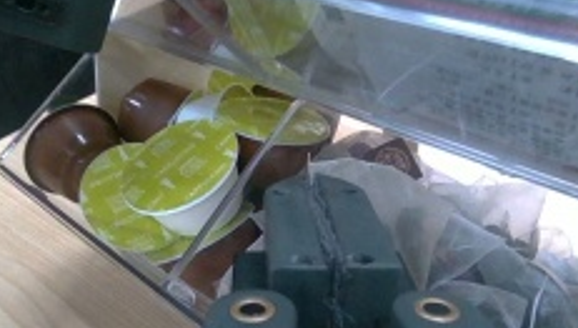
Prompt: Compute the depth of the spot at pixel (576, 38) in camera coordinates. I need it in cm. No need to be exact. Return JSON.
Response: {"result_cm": 11}

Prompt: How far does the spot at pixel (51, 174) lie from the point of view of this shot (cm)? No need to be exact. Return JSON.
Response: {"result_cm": 26}

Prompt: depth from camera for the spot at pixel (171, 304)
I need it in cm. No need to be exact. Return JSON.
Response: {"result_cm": 19}

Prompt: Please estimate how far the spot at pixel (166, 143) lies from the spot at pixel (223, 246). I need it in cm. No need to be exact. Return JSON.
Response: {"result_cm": 5}

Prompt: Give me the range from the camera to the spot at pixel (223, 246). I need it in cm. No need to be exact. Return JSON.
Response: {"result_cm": 22}

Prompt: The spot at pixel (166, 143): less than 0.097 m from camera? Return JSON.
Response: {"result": false}

